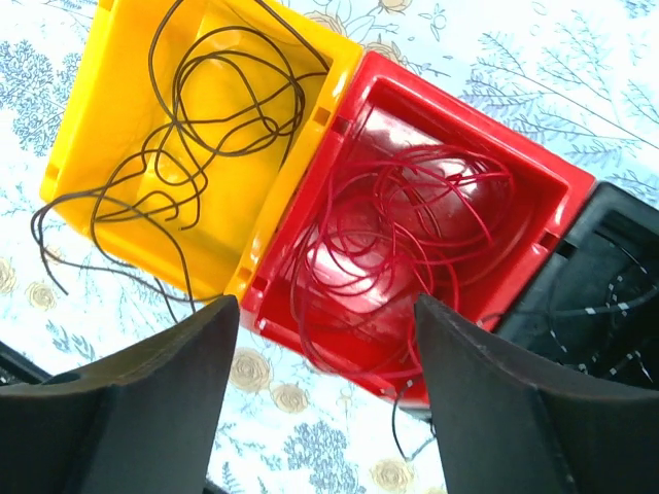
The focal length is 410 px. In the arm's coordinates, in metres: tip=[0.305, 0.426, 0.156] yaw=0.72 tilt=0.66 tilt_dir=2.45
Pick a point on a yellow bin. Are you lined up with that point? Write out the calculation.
Yellow bin: at (222, 231)
Where the gripper would land if lowered straight down: (351, 237)
Offset right in the picture ≈ -0.089 m
Offset up in the picture ≈ 0.003 m
Picture right, in the arm's axes = (cos(yaw), sin(yaw)) = (cos(0.72), sin(0.72)) = (0.752, 0.659)
Picture up, in the arm's axes = (-sin(yaw), cos(yaw)) = (-0.659, 0.752)
Move = offset right × picture right + offset up × picture up = -0.089 × (0.752, 0.659) + 0.003 × (-0.659, 0.752) = (-0.069, -0.056) m
Goal = tip + move = (0.305, 0.426) + (-0.069, -0.056) = (0.236, 0.370) m
Distance to move = √((-0.069)² + (-0.056)²) = 0.089 m
Lined up (within 0.02 m)? 0.089 ≥ 0.02, so no
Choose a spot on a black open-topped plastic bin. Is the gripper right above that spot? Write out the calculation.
Black open-topped plastic bin: at (593, 270)
Where the gripper would land if lowered straight down: (351, 237)
Offset right in the picture ≈ 0.160 m
Offset up in the picture ≈ -0.018 m
Picture right, in the arm's axes = (cos(yaw), sin(yaw)) = (cos(0.72), sin(0.72)) = (0.752, 0.659)
Picture up, in the arm's axes = (-sin(yaw), cos(yaw)) = (-0.659, 0.752)
Move = offset right × picture right + offset up × picture up = 0.160 × (0.752, 0.659) + (-0.018) × (-0.659, 0.752) = (0.132, 0.092) m
Goal = tip + move = (0.305, 0.426) + (0.132, 0.092) = (0.437, 0.518) m
Distance to move = √(0.132² + 0.092²) = 0.161 m
Lined up (within 0.02 m)? 0.161 ≥ 0.02, so no
